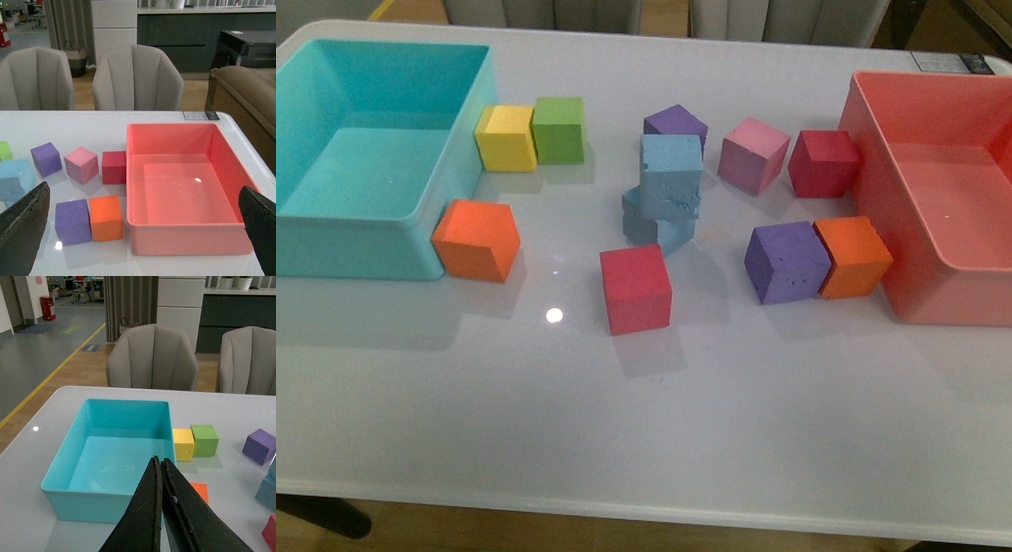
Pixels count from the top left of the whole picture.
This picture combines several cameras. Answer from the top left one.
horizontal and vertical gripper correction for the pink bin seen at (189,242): 10.1 centimeters right and 27.8 centimeters down
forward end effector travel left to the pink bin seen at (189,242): 17.6 centimeters
